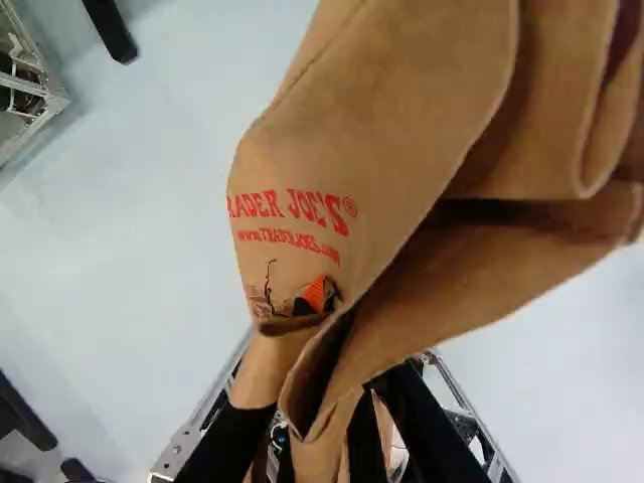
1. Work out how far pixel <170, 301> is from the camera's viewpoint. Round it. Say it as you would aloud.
Eighty-two centimetres.
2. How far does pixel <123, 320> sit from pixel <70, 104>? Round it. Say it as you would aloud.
Seventy centimetres.
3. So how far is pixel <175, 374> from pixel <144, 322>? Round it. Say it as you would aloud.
Twenty-three centimetres.
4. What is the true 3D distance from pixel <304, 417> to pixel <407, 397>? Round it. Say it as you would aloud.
Four centimetres.
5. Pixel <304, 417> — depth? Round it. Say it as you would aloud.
Ten centimetres.
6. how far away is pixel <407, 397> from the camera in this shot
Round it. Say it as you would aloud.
Ten centimetres.
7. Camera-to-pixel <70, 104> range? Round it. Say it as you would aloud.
Sixty-eight centimetres.
